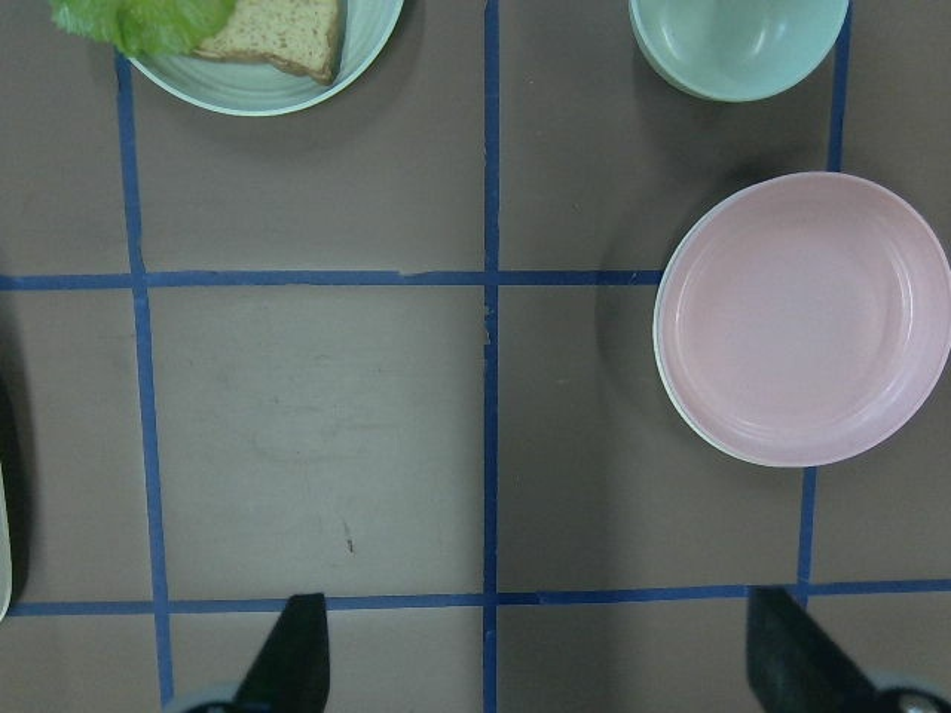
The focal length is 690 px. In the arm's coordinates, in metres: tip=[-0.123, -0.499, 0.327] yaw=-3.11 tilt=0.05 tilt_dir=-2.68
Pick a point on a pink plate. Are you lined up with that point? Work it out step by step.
Pink plate: at (804, 311)
Spot straight below the gripper: (478, 396)
Gap right in the image: about 0.235 m
Gap up in the image: about 0.058 m
Image right, in the arm's axes = (cos(yaw), sin(yaw)) = (cos(-3.11), sin(-3.11)) = (-1.000, -0.032)
Image up, in the arm's axes = (-sin(yaw), cos(yaw)) = (0.032, -1.000)
Move = gap right * image right + gap up * image up = 0.235 * (-1.000, -0.032) + 0.058 * (0.032, -1.000) = (-0.233, -0.066) m
Goal = tip + move = (-0.123, -0.499) + (-0.233, -0.066) = (-0.356, -0.565) m
Distance to move = sqrt((-0.233)^2 + (-0.066)^2) = 0.242 m
Lined up (within 0.02 m)? 0.242 >= 0.02, so no
